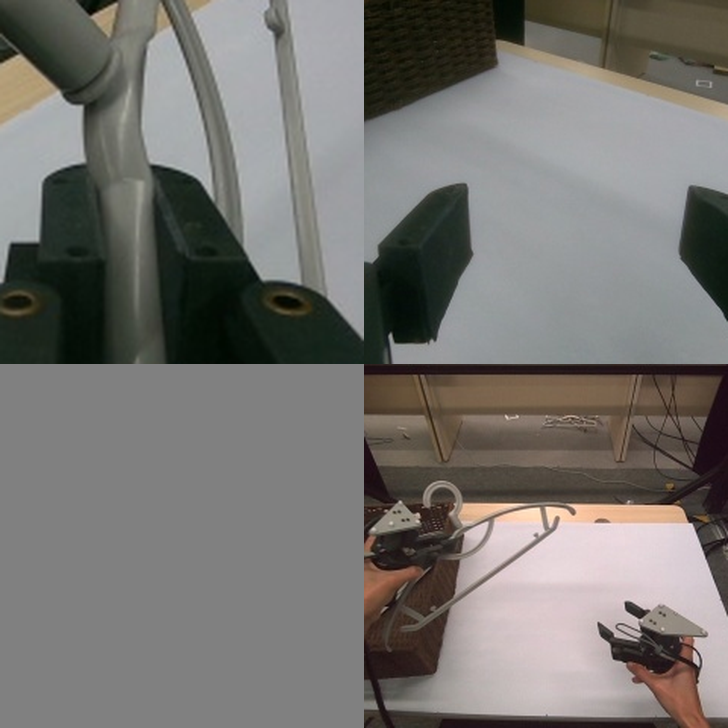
1. State how much farther from the camera the spot at pixel x=325, y=30 is than the spot at pixel x=17, y=213. Answer in inches.
7.1
2. State how much farther from the camera the spot at pixel x=25, y=179 is than the spot at pixel x=100, y=132. Answer in inches.
12.5
3. State how much farther from the camera the spot at pixel x=312, y=242 is than the spot at pixel x=153, y=328. Answer in inches.
11.0
4. State how much farther from the camera the spot at pixel x=77, y=134 is than the grey bar at x=127, y=291. Answer in inches.
14.5
5. Kindly provide the distance between the spot at pixel x=100, y=132 and the spot at pixel x=153, y=328. Answer in inches.
1.4
6. What is the Euclidean distance between the spot at pixel x=25, y=179 and the grey bar at x=127, y=291? Answer in inches.
13.8
